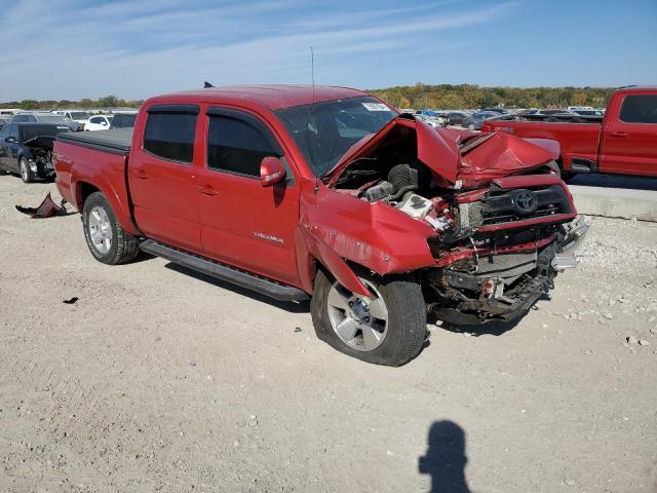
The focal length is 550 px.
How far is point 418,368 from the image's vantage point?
401 centimetres

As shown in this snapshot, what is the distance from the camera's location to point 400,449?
314 centimetres

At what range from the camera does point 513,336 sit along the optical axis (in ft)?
14.6

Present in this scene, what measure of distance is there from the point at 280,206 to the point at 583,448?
8.58 ft

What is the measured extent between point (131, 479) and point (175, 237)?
2849 mm

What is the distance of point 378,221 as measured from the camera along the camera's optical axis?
3.50 metres

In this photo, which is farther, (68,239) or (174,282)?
(68,239)

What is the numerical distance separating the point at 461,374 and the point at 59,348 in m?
3.22

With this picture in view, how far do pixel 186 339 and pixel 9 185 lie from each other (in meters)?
11.5

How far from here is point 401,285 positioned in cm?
371

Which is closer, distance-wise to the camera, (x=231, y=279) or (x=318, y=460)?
(x=318, y=460)

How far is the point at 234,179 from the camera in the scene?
4594 millimetres

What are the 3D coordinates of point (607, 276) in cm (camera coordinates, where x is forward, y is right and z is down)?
(571, 292, 32)

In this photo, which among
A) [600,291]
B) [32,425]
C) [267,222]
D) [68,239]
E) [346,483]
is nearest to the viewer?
[346,483]

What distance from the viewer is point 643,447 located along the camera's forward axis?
3094 mm

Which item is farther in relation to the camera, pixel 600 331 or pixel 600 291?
pixel 600 291

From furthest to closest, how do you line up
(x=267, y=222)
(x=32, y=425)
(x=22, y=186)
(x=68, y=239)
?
(x=22, y=186), (x=68, y=239), (x=267, y=222), (x=32, y=425)

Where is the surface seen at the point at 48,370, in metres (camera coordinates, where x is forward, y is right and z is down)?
(4.14, -2.12, 0.94)

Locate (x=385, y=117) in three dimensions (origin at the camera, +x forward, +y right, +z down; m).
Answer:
(5.23, 0.55, -1.24)

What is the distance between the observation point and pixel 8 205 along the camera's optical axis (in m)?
10.5

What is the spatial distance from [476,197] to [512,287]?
85cm

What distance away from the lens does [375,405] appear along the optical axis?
357 cm

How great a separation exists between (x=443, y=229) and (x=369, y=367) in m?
1.16
